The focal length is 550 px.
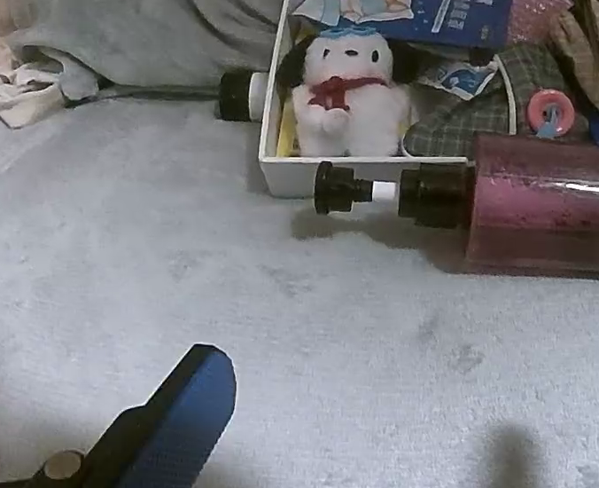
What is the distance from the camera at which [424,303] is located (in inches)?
8.23

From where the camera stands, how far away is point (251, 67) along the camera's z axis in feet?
1.180

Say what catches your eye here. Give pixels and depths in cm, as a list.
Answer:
- white plush dog [349, 98]: 24.8 cm
- purple pump bottle [588, 209]: 18.2 cm
- white box [289, 23]: 30.0 cm
- pink tape roll [553, 114]: 23.6 cm

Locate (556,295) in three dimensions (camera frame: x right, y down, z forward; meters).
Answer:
(0.102, 0.022, 0.200)

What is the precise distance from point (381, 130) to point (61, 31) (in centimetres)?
28.7

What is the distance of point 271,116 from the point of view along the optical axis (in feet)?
0.889

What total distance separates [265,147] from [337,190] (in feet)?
0.189

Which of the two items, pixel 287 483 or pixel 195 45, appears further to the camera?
pixel 195 45

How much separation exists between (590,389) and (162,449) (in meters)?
0.145

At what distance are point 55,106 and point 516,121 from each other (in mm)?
354

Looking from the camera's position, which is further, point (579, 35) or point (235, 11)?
point (235, 11)

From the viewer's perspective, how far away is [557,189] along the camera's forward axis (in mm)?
185

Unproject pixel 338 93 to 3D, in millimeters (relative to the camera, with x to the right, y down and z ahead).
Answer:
(17, -70, 250)

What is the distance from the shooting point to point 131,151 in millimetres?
337

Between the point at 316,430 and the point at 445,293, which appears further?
the point at 445,293

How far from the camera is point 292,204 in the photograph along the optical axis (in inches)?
10.80

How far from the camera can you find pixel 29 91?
40.2 centimetres

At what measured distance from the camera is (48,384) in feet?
0.646
